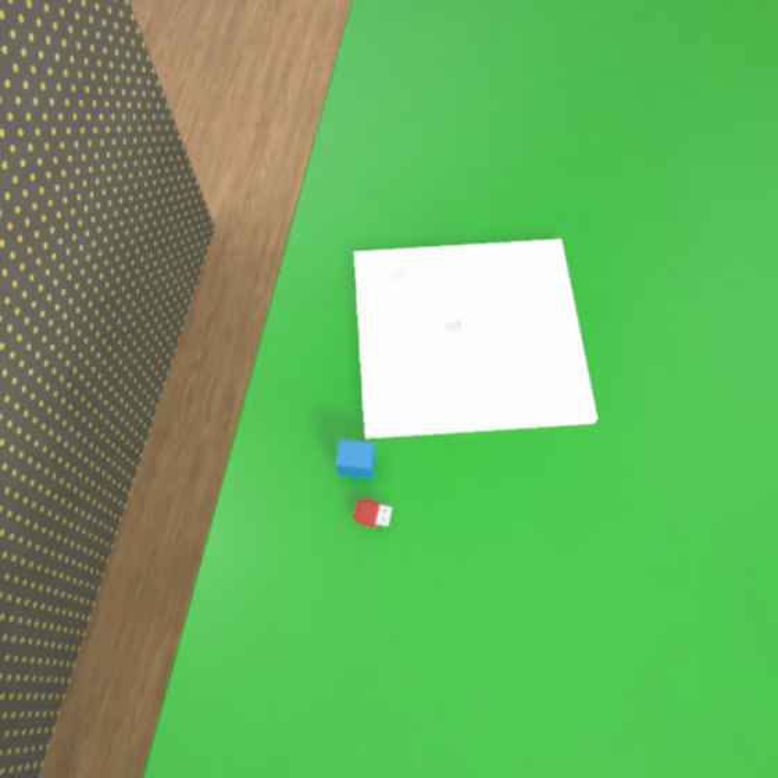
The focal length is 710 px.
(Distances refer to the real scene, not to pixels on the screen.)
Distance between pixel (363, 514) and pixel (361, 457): 4 cm
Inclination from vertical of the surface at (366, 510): 87 deg
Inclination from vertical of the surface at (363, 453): 90 deg
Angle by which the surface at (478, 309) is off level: 0 deg
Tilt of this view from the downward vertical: 24 deg
